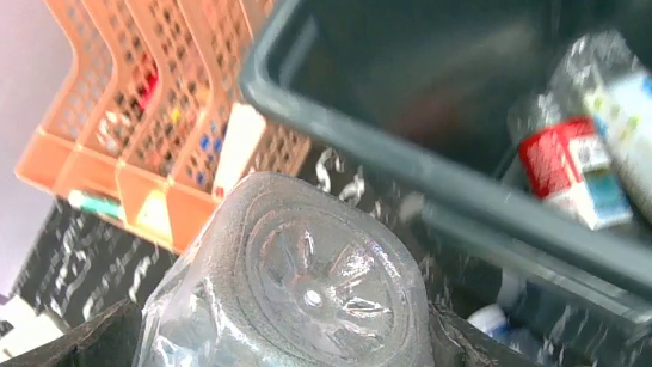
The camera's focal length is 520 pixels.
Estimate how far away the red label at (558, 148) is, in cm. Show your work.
True size: about 4.9 cm
Edges: (550, 127), (572, 183)
Size in the image = sqrt((572 - 550)^2 + (183 - 127)^2) = 60 px
Depth = focal length * true size / size in the image = 520 * 4.9 / 60 = 42.5 cm
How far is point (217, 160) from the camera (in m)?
0.601
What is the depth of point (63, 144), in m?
0.659
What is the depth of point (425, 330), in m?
0.139
